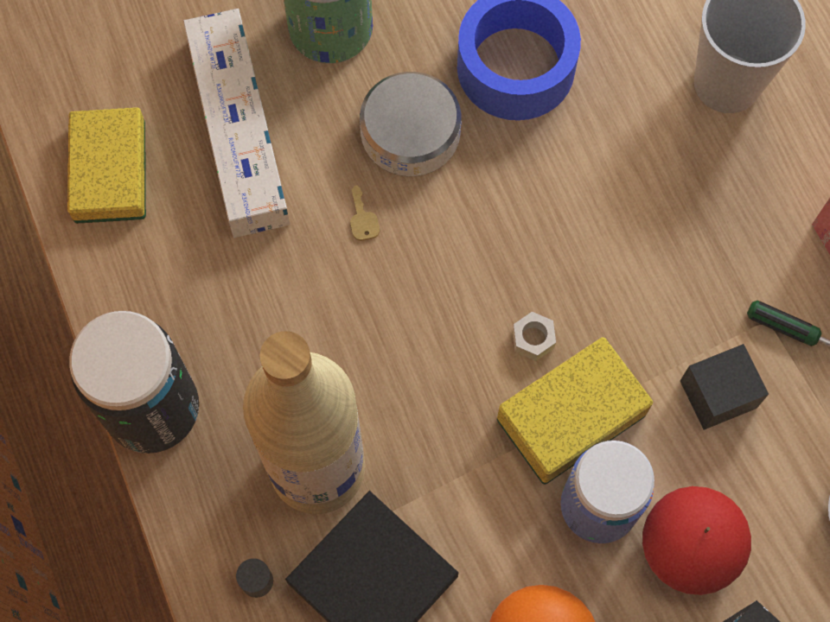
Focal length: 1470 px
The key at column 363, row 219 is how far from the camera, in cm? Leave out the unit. 123.2
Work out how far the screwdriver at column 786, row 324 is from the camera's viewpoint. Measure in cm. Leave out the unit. 118.7
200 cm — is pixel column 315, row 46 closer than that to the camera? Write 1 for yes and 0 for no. 1
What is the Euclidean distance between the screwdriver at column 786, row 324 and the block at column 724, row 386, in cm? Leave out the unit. 8.9
